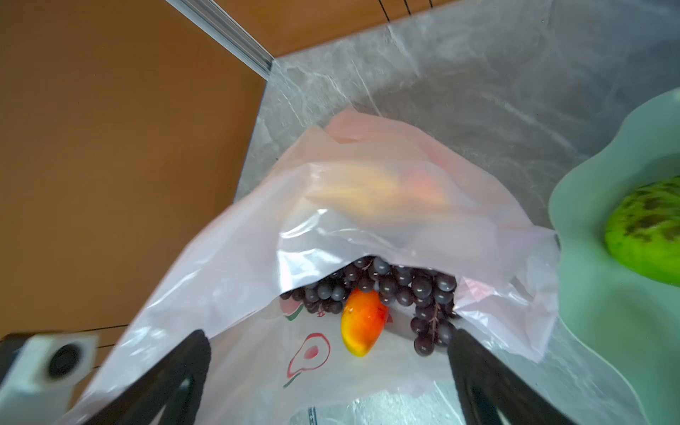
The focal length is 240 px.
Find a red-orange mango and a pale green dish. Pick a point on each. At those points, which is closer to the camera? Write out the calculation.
Red-orange mango: at (362, 323), depth ≈ 26.3 cm
Pale green dish: at (589, 294), depth ≈ 17.7 cm
Depths: 17.7 < 26.3
Closer: pale green dish
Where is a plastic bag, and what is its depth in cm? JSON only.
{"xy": [367, 227], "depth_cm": 13.9}
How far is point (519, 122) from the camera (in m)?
0.255
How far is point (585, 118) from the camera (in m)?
0.225
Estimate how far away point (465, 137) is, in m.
0.284
